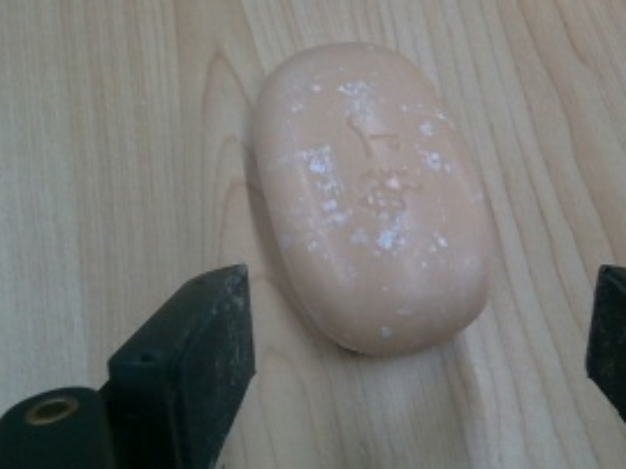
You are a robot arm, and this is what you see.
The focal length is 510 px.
(1) Do you have the soap bar in sight? (Y/N)
Solution: Y
